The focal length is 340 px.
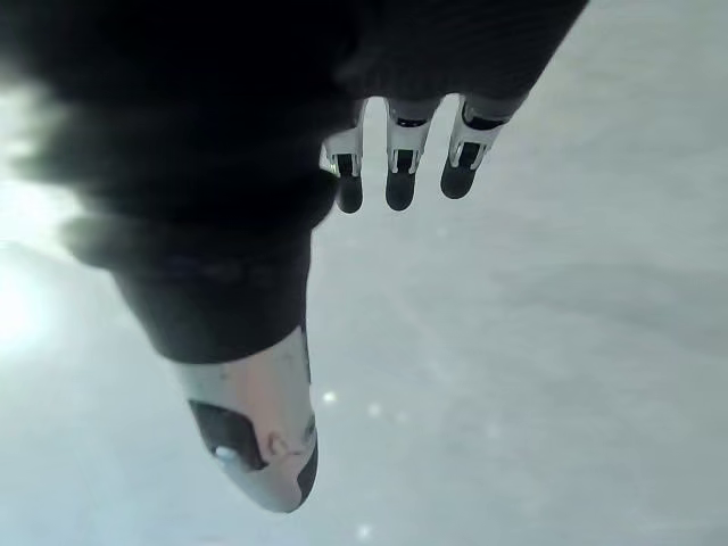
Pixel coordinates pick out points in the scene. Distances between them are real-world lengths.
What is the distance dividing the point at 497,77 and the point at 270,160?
5.5cm

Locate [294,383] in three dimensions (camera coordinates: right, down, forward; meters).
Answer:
(-0.014, 0.023, 0.079)

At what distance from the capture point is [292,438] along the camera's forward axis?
85 mm

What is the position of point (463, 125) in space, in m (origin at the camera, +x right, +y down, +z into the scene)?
(0.042, -0.062, 0.132)

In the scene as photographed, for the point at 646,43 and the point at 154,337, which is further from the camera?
the point at 646,43

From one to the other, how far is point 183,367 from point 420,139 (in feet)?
0.396

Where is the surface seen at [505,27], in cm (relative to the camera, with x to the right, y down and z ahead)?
(2.7, -4.6, 6.1)

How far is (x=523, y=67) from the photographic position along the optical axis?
0.073 metres

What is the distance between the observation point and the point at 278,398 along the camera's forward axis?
7.7 centimetres

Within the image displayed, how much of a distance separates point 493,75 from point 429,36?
0.073ft

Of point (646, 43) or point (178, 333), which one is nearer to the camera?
point (178, 333)

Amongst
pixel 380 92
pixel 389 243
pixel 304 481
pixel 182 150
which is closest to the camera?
pixel 182 150

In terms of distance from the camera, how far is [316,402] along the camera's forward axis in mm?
233

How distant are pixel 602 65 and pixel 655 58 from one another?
44 millimetres

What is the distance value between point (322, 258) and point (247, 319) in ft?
0.752

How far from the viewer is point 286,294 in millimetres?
68

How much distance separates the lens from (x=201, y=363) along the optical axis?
6.4 cm

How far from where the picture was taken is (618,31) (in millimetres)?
333

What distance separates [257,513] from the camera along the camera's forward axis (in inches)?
8.26

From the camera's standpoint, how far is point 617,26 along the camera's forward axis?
33.8 cm

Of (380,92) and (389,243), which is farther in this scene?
(389,243)

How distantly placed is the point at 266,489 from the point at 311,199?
0.249 ft

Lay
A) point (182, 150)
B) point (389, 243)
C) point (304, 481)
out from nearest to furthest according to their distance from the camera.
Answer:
point (182, 150)
point (304, 481)
point (389, 243)
